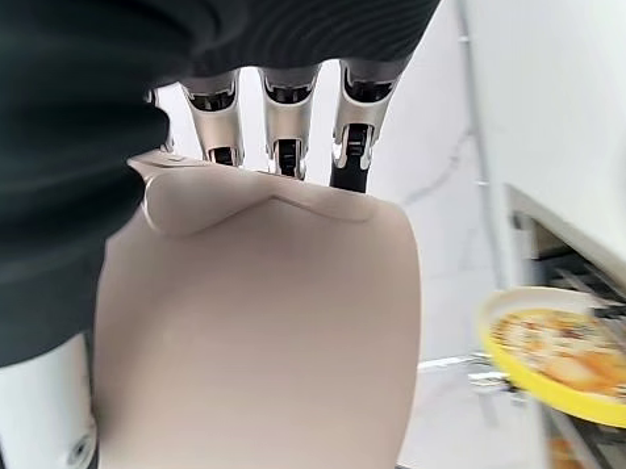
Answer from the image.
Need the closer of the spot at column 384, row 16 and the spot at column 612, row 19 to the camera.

The spot at column 384, row 16 is the nearer one.

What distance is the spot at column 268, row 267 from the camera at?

Depth: 11.9cm.

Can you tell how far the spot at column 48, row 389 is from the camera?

Somewhere near 7.1cm.

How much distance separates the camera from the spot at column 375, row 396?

The camera is 12.1cm from the spot at column 375, row 396.

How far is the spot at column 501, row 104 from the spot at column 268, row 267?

roughly 66.0cm

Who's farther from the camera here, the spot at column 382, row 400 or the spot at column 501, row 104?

The spot at column 501, row 104 is further away.

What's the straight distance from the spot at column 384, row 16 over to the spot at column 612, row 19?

About 44.0cm apart.

